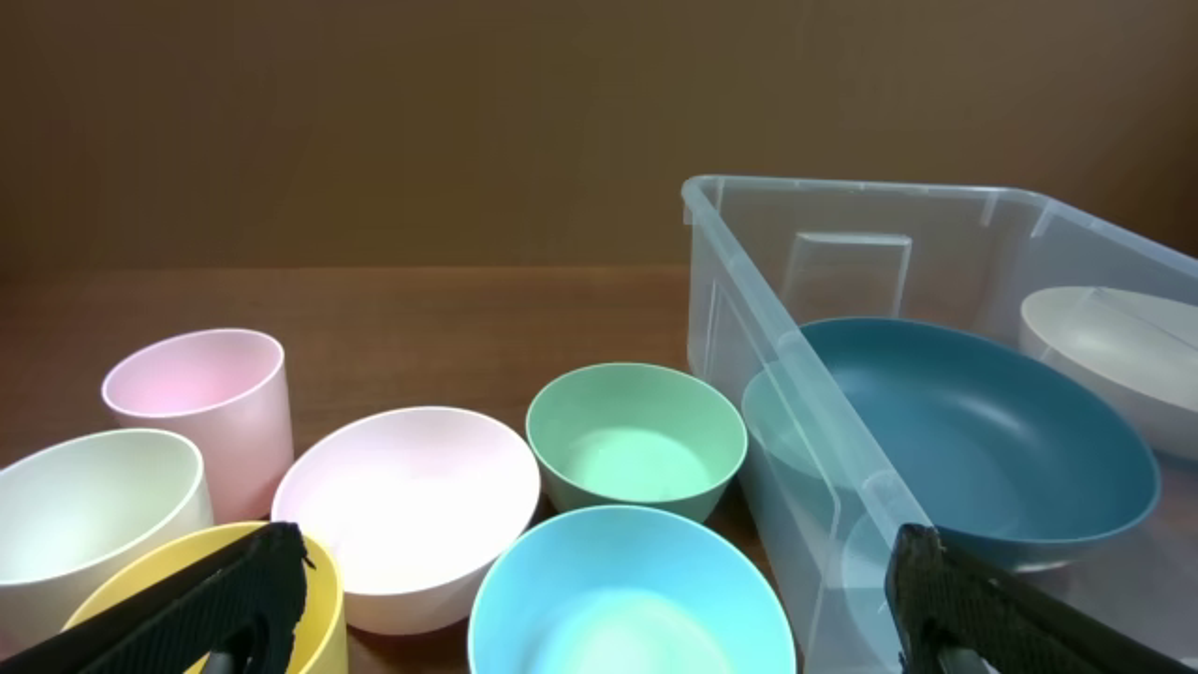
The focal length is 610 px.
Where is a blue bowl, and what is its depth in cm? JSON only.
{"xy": [622, 592], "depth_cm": 27.8}
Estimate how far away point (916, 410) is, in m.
0.40
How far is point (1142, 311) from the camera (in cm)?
36.0
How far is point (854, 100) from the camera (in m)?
0.58
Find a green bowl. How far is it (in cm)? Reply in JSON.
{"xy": [639, 439], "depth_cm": 38.3}
